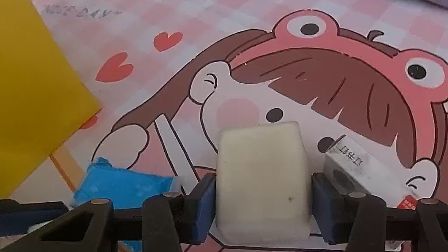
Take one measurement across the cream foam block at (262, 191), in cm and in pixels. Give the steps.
Real size ≈ 5.4 cm
Edge pixels: (262, 124), (262, 246)
Size in the image = 246 - 124 = 122 px
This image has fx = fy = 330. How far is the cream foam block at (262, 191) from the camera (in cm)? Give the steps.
Depth = focal length × real size / size in the image = 330 × 5.4 / 122 = 14.6 cm
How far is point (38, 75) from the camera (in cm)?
16.9
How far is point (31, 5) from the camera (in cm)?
14.5
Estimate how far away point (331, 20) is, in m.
0.252
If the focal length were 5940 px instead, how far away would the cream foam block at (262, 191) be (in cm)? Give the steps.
Depth = focal length × real size / size in the image = 5940 × 5.4 / 122 = 262.9 cm
